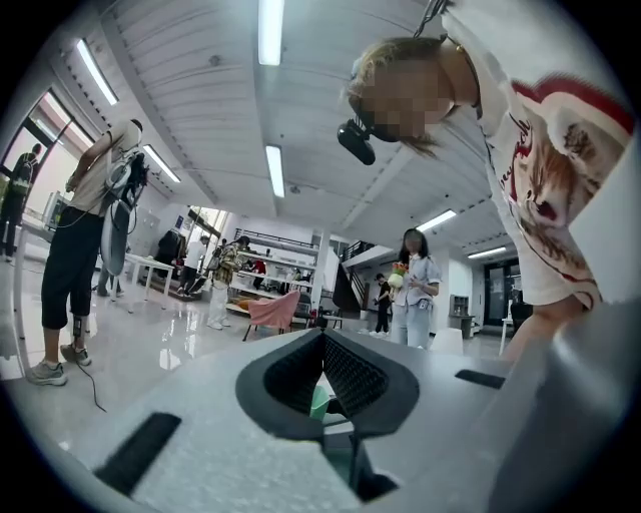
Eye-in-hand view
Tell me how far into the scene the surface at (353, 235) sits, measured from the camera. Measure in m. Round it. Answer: 4.5 m
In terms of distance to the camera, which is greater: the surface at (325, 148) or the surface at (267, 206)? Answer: the surface at (267, 206)
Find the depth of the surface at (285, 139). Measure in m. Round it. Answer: 1.9 m
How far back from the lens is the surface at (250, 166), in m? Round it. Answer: 2.5 m
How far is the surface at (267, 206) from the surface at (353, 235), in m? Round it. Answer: 2.6 m
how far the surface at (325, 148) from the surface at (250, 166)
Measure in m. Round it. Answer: 1.5 m
